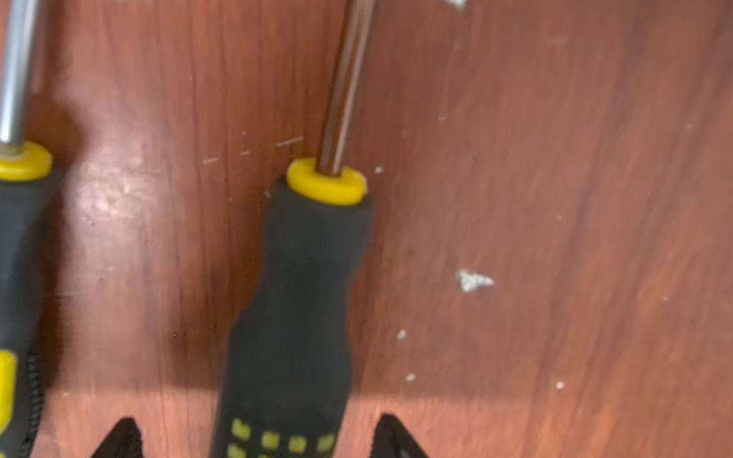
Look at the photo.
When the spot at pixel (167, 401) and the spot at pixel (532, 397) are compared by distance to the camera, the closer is the spot at pixel (167, 401).
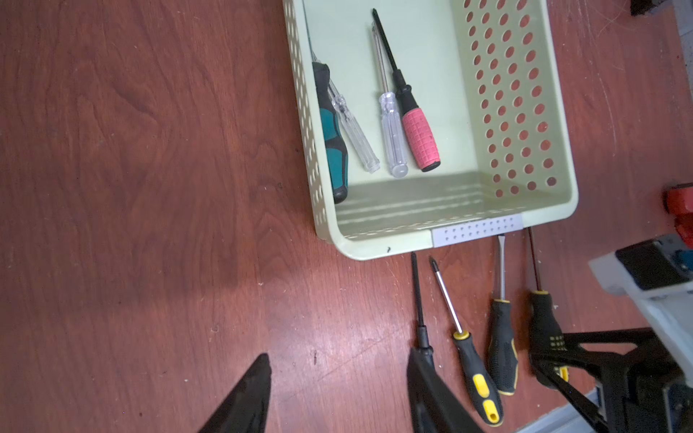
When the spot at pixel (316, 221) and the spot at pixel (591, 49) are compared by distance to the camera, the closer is the spot at pixel (316, 221).
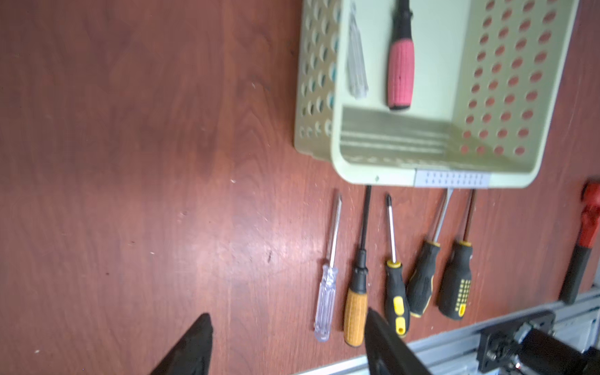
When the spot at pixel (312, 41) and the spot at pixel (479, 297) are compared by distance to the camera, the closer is the spot at pixel (312, 41).
